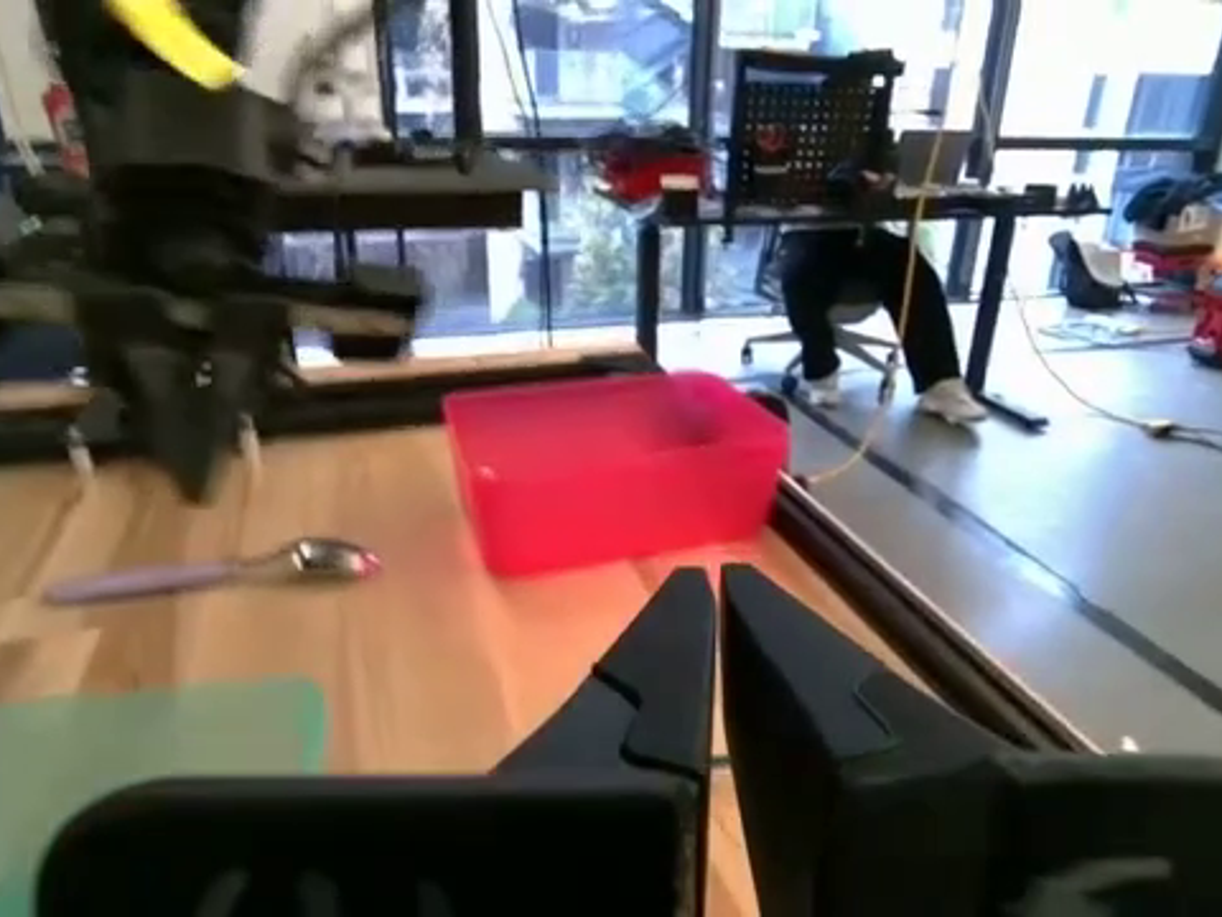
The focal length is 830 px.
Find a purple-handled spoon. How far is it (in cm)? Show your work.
Pixel: (316, 559)
Edges: (55, 583), (372, 555)
Span in pixels = sqrt((372 - 55)^2 + (583 - 555)^2) = 318 px
True span ≈ 16.4 cm
Distance from the camera = focal length * true span / span in pixels = 830 * 16.4 / 318 = 42.8 cm
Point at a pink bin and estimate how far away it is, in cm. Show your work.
Pixel: (622, 467)
Edges: (461, 487), (787, 444)
Span in pixels = sqrt((787 - 461)^2 + (487 - 444)^2) = 329 px
True span ≈ 18.1 cm
Distance from the camera = focal length * true span / span in pixels = 830 * 18.1 / 329 = 45.7 cm
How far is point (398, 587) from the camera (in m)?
0.44
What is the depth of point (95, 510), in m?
0.50
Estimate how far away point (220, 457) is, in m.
0.30
